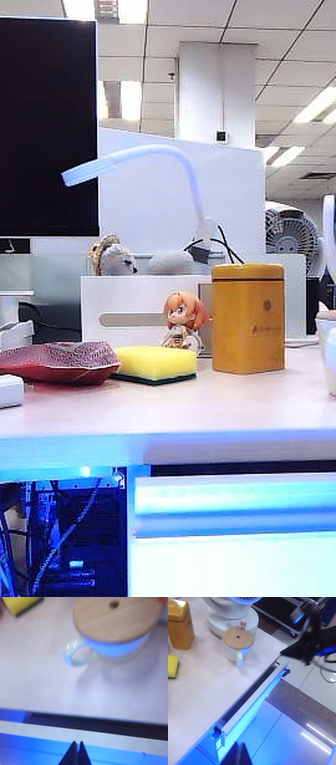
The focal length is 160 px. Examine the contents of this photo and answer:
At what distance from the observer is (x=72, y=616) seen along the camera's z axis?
0.31 metres

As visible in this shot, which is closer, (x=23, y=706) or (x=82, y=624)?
(x=82, y=624)

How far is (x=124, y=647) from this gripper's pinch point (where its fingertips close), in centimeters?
12.2

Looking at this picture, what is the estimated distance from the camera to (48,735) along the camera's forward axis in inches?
9.58

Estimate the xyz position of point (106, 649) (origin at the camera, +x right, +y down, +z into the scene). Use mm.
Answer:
(26, -37, 183)

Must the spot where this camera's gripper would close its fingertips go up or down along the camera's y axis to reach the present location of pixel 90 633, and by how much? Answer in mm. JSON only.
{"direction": "up", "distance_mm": 92}

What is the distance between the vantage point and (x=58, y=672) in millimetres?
271

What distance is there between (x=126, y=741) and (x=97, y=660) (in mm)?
130

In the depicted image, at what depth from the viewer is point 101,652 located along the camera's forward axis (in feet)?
0.64

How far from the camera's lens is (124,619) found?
0.18 metres

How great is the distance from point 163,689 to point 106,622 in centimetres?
12.1

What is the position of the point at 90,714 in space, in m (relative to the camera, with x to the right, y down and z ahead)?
(0.010, 0.049, 0.231)

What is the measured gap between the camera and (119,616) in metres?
0.18

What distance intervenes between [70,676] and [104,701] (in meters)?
0.07

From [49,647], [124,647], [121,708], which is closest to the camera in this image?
[124,647]

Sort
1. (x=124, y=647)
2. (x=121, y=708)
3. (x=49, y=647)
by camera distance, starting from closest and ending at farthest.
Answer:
(x=124, y=647)
(x=121, y=708)
(x=49, y=647)

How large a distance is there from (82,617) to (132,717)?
145 mm

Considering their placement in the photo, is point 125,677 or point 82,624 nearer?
point 82,624

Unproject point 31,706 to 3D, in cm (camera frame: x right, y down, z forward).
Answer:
(-8.5, 4.1, 26.1)

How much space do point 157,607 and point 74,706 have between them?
0.17m

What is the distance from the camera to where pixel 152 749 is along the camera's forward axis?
0.20m

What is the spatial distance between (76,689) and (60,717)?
0.05m

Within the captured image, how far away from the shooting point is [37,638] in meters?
0.31

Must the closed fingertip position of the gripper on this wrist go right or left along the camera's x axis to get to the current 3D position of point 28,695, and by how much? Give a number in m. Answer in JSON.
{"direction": "left", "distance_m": 0.088}

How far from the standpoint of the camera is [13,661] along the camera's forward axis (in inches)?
12.05

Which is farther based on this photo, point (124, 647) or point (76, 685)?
point (76, 685)

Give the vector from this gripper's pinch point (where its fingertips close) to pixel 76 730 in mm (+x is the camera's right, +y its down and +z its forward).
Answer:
(-7, 36, 138)
